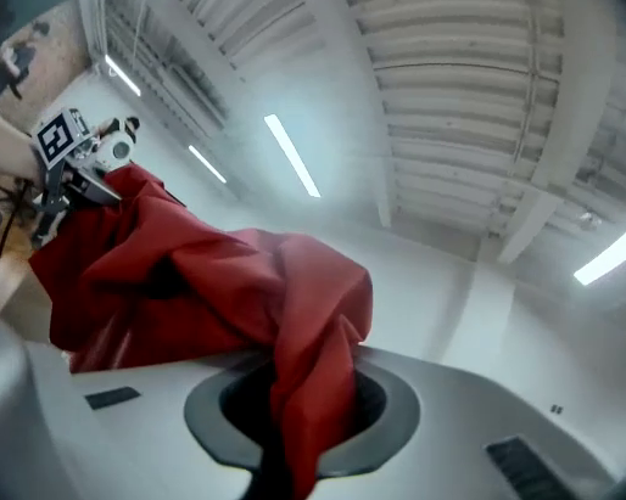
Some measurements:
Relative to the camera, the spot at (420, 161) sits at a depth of 172.4 centimeters.
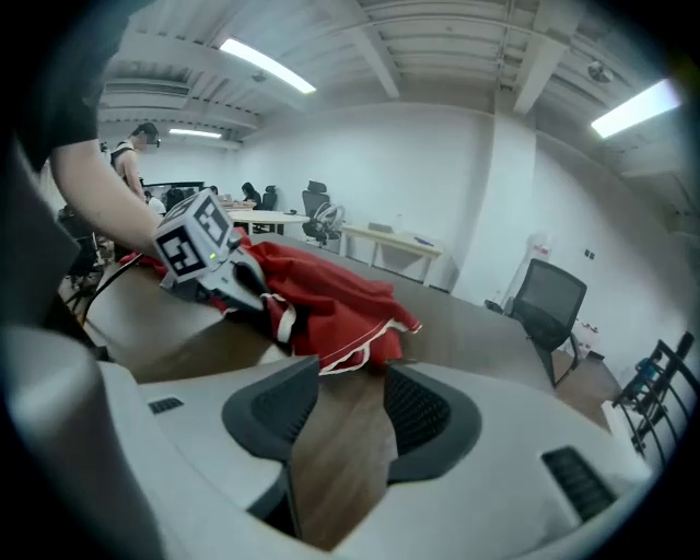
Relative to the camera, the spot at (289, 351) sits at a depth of 22.9 centimeters.
